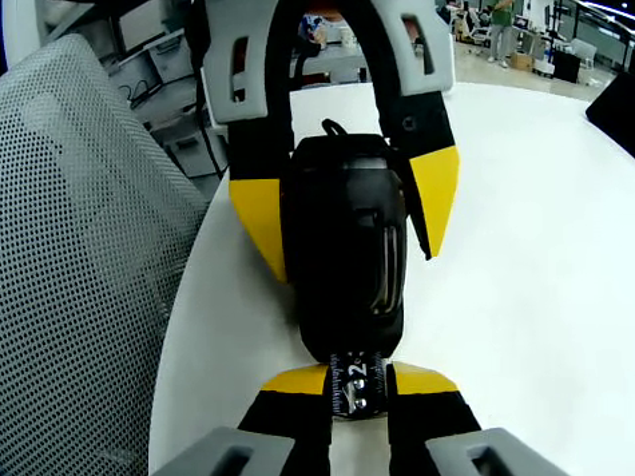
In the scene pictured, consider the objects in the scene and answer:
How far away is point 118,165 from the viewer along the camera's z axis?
6.57 inches

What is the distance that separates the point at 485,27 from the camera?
2994 mm

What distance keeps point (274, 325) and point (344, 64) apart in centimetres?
89.1

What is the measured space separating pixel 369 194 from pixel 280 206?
0.119 ft

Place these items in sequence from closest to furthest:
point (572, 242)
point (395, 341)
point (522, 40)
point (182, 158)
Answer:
1. point (395, 341)
2. point (572, 242)
3. point (182, 158)
4. point (522, 40)

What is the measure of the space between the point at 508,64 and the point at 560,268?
4.362 metres

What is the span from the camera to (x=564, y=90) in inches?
86.95

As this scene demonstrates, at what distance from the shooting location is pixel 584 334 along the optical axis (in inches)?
4.10

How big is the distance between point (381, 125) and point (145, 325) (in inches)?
7.61

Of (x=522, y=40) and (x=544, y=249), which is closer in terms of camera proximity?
(x=544, y=249)

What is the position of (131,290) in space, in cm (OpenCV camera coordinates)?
(-13.2, 3.7, 16.7)

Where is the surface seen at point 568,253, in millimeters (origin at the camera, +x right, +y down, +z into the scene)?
(178, 12, 144)

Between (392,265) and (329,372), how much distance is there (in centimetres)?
4.8

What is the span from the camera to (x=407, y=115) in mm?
97

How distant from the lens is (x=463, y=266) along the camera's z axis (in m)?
0.157

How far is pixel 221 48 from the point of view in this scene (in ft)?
0.284

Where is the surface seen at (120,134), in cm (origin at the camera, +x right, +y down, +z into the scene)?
(-15.0, -7.5, 16.5)

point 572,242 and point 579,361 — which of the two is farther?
point 572,242

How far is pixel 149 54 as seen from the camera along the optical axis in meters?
0.952

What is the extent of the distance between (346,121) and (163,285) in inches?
10.23

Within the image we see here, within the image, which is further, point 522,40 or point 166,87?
point 522,40

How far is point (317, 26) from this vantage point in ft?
2.820

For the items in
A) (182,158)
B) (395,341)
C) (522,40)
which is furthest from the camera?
(522,40)
